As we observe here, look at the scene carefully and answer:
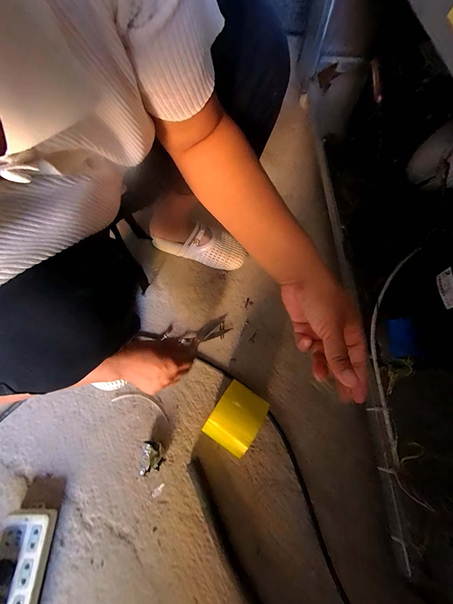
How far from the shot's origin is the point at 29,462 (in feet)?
1.612

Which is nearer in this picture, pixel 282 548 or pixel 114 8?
pixel 114 8

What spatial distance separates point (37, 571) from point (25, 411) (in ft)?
0.829

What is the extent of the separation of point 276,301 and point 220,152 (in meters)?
0.407

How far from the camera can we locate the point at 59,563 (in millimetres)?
426

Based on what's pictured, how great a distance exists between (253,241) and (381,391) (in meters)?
0.347

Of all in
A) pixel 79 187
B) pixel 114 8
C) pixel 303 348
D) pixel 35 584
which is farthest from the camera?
pixel 35 584

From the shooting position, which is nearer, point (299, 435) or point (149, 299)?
point (299, 435)

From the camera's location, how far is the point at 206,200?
0.317 metres

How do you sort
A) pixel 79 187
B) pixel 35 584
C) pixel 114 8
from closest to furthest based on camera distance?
pixel 114 8 → pixel 79 187 → pixel 35 584

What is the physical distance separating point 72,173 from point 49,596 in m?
0.606

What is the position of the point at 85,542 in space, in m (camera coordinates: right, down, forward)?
(-0.237, 0.404, 0.445)

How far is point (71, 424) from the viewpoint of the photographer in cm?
51.8

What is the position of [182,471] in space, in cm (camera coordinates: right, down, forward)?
(-8.1, 31.7, 49.6)

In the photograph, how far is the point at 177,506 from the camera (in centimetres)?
47.1

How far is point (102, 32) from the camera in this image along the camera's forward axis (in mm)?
149

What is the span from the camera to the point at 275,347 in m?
0.596

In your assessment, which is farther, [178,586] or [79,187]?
[178,586]

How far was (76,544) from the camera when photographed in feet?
1.453

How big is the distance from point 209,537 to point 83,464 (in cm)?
26.0

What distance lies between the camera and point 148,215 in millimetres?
592

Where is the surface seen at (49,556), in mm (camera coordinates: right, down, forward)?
(-285, 411, 427)

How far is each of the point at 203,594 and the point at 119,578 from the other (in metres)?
0.136
